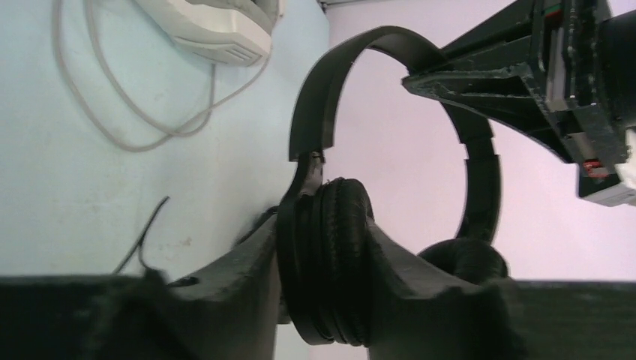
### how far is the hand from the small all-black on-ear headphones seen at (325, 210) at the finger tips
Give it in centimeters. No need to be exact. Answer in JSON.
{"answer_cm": 3}

